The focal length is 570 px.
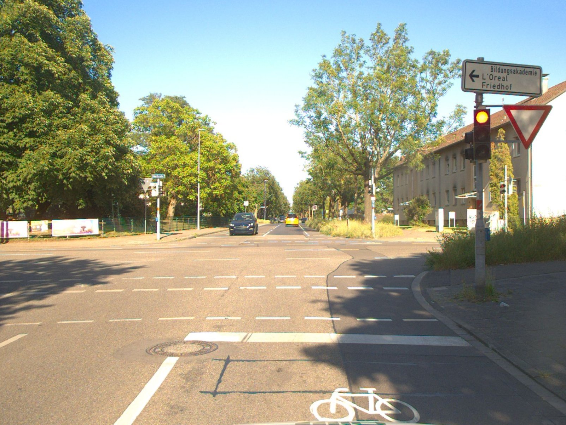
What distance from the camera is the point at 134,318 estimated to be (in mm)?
8468

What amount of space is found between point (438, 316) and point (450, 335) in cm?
133

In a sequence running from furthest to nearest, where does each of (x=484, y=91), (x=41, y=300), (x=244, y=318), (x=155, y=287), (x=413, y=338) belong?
1. (x=155, y=287)
2. (x=41, y=300)
3. (x=484, y=91)
4. (x=244, y=318)
5. (x=413, y=338)

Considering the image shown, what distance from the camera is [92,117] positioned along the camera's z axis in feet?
97.0

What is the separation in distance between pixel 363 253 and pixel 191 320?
12.8 meters

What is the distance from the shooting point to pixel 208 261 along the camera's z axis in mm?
17776

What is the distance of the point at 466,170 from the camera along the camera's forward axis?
1880 inches

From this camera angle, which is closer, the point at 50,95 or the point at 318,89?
the point at 50,95

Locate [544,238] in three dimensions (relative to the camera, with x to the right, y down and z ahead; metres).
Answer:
(6.64, 0.63, 14.22)

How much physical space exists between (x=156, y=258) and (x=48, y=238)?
14676 millimetres

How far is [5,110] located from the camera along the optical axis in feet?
98.4

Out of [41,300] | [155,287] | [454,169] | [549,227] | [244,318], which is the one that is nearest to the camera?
[244,318]

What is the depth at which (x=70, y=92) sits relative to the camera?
33.0 m

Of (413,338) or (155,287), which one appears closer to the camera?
(413,338)

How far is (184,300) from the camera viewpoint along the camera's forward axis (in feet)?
32.7

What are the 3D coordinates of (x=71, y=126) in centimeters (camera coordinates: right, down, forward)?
(-1129, -436, 3109)

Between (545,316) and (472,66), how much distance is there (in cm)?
411

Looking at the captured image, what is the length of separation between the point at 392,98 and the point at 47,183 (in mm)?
19927

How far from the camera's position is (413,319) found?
8108 mm

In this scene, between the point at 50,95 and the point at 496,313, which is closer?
the point at 496,313

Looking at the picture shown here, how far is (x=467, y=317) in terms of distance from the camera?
8159 millimetres

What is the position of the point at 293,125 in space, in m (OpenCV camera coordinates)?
(0.71, -5.66, 38.83)

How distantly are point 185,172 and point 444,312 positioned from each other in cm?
4408
